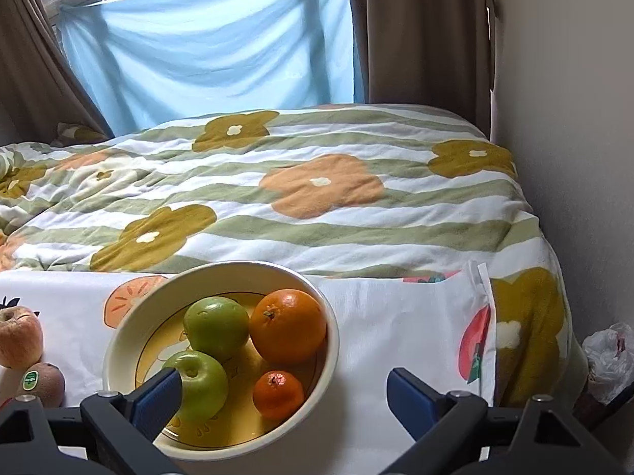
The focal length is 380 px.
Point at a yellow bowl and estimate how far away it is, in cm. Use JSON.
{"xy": [150, 334], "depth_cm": 34.9}
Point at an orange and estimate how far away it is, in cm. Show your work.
Position in the image: (289, 325)
Edge pixels: (252, 341), (322, 312)
Apparent size = sqrt((322 - 252)^2 + (341 - 312)^2) = 76 px
Physical size: about 5.8 cm
Depth = focal length * physical size / apparent size = 380 * 5.8 / 76 = 29.0 cm
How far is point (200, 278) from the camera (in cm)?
37.1
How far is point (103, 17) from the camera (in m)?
1.243
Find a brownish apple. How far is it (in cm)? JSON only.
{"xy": [14, 339], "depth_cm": 31.8}
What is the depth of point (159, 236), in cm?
79.8
